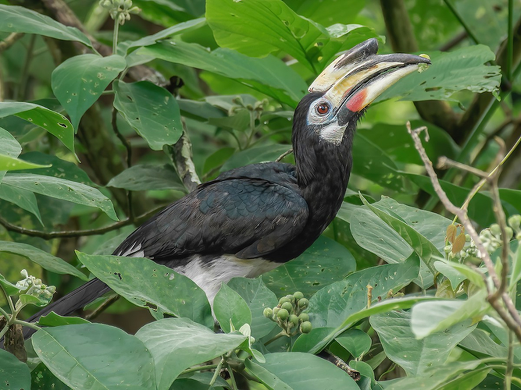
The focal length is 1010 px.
**Question:** From where this photo was taken, how far away is the large green leaf at (236, 68)? Use a full sentence.
**Answer:** In camera coordinates, the large green leaf at (236, 68) has a depth of 109.8 cm.

